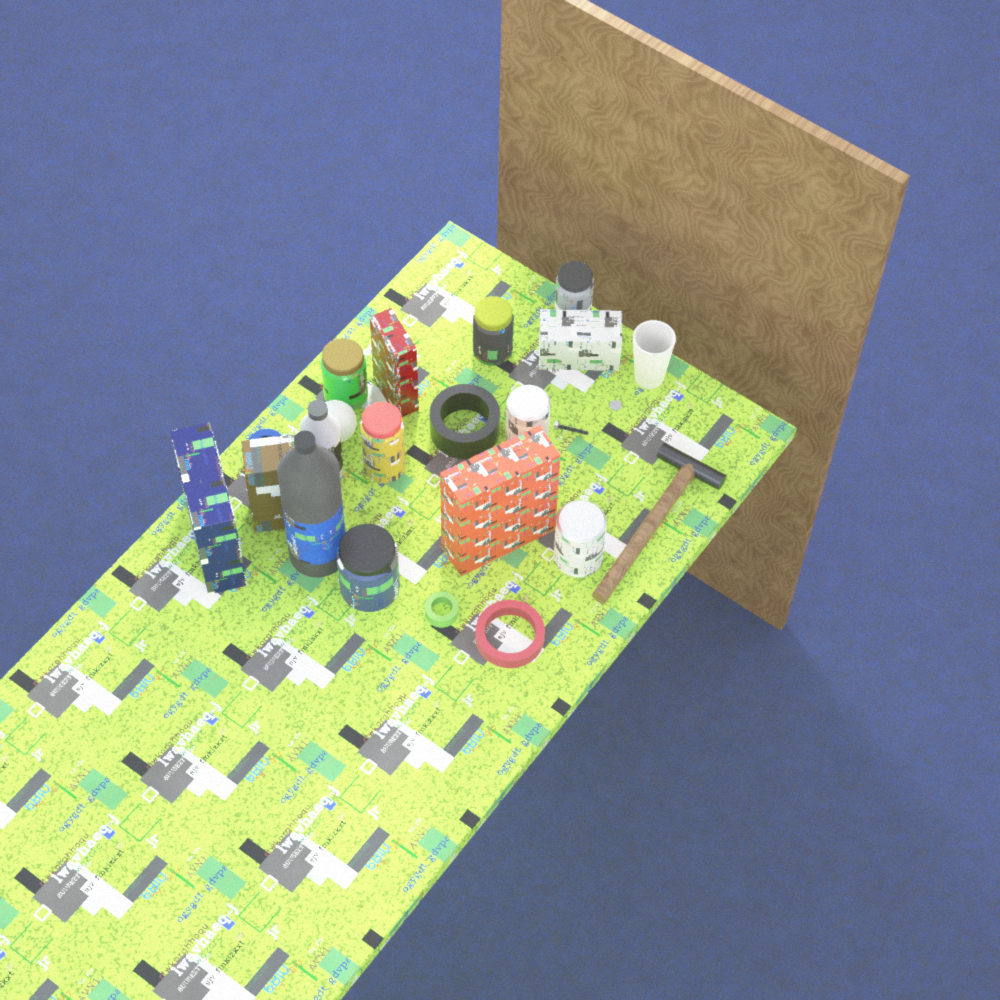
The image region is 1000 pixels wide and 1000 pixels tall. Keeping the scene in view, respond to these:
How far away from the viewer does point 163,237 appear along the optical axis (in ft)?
15.028

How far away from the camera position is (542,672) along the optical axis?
302.9 centimetres

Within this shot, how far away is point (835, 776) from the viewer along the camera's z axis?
3.922 metres

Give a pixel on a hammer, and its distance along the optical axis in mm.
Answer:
(658, 513), 3145 mm

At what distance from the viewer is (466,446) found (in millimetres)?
3191

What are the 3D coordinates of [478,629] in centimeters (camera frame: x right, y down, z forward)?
(-3.2, 19.0, 303.8)

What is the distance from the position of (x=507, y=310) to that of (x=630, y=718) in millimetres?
1058

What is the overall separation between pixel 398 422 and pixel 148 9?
2241mm

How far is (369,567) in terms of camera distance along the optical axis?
9.777ft

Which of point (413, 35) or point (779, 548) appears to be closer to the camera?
point (779, 548)

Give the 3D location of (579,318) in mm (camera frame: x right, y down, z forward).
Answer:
(126, -287, 3270)

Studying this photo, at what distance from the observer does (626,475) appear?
10.533 feet

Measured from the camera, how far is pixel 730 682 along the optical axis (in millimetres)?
4023

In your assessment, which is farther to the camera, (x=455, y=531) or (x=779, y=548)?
(x=779, y=548)

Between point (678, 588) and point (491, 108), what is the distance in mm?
1324

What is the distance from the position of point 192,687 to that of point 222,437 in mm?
1364

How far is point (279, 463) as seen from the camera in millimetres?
2932

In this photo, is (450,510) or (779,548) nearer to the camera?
(450,510)
